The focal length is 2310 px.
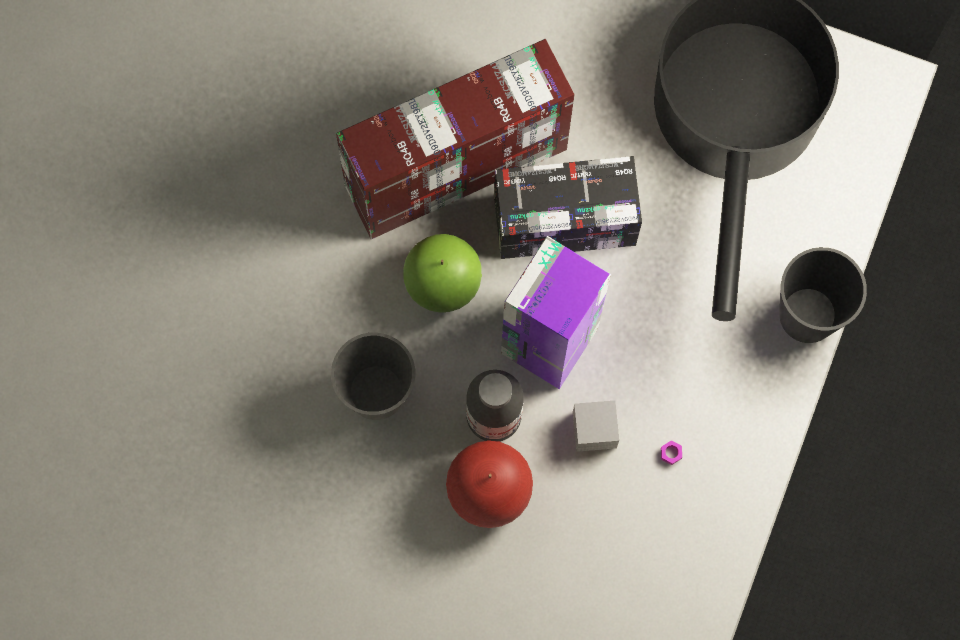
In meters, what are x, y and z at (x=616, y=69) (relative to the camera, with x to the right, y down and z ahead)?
(0.135, -0.247, 2.277)

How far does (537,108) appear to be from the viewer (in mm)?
2095

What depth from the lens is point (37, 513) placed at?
2.166 meters

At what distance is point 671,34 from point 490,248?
0.880 ft

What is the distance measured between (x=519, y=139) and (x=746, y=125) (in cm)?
25.0

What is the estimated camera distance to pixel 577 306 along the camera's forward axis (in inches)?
79.23

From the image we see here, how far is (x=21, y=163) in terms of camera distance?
2.249 meters

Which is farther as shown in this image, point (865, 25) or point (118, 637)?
point (865, 25)

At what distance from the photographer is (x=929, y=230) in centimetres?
296.3

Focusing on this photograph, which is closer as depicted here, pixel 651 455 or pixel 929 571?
pixel 651 455

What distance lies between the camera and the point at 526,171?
216.5 cm

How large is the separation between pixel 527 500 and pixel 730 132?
0.425 metres

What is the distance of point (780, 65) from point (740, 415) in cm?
35.5

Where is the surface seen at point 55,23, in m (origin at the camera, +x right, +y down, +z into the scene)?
(-0.420, -0.293, 2.285)

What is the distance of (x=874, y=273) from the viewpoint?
2.948m

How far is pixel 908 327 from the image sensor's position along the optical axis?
293.1 centimetres
